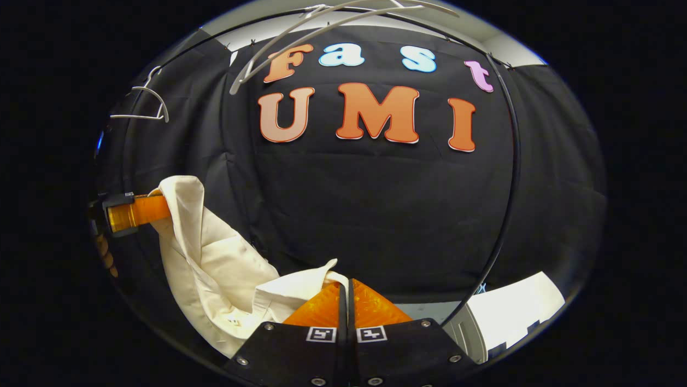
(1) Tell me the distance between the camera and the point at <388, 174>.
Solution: 78.4cm
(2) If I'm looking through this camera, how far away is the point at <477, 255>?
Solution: 76.1cm
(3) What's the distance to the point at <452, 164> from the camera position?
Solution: 72.9cm
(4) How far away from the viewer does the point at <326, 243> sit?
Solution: 89.1cm
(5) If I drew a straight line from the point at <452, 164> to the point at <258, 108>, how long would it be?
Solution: 111.1cm
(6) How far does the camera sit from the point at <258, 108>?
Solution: 82.0cm
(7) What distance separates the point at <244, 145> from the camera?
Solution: 85.4cm
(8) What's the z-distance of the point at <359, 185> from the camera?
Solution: 81.3cm
